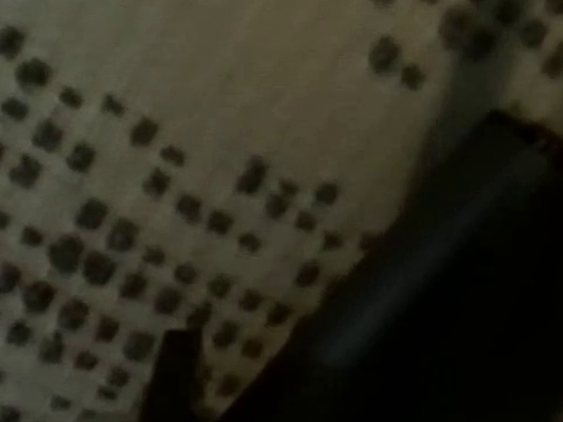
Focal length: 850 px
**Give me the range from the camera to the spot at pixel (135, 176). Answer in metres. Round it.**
0.15

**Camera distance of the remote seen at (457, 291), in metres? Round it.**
0.14

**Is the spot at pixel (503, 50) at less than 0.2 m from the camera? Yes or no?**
yes

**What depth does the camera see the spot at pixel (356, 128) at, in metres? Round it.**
0.15

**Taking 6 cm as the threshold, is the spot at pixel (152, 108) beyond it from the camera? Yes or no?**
yes

